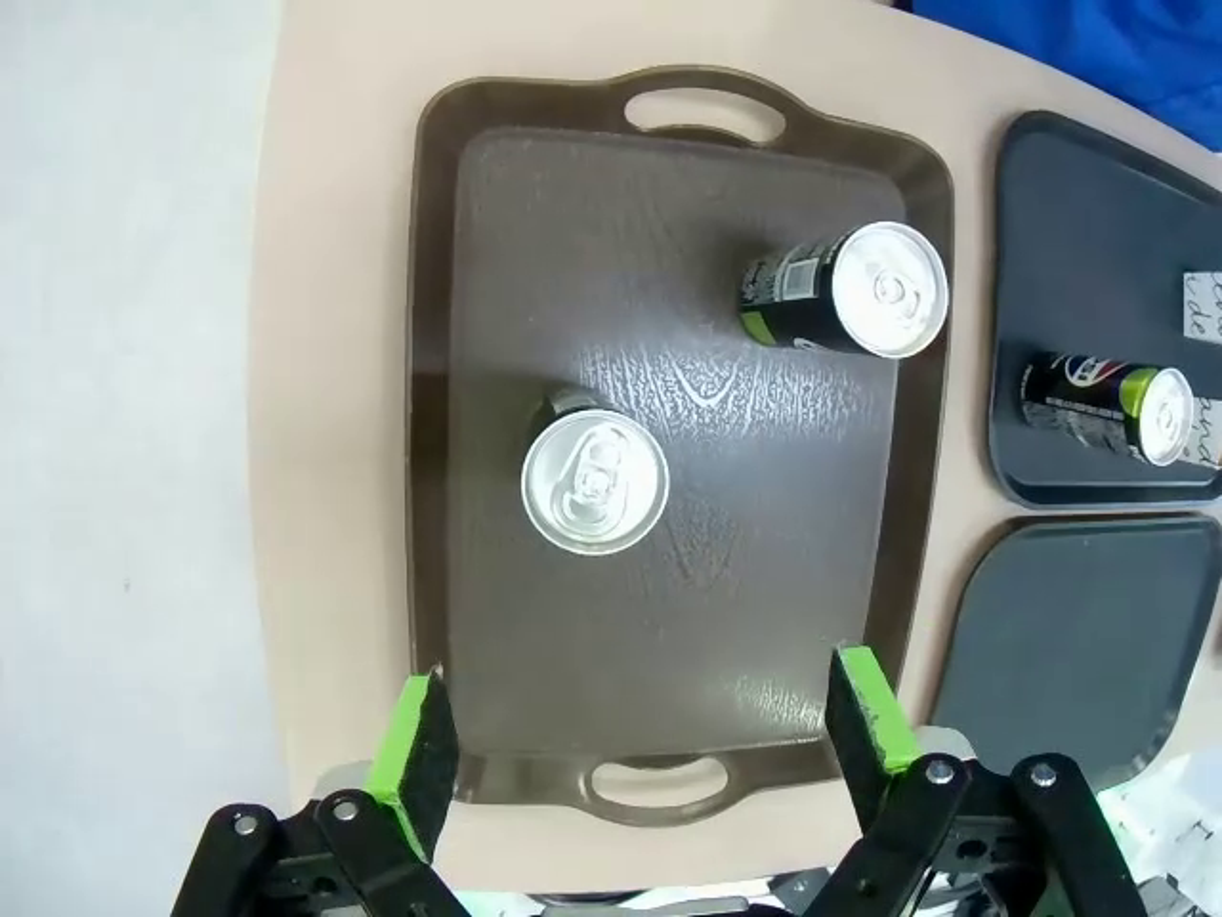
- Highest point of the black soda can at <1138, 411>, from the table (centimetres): 12
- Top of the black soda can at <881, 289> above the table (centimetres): 12
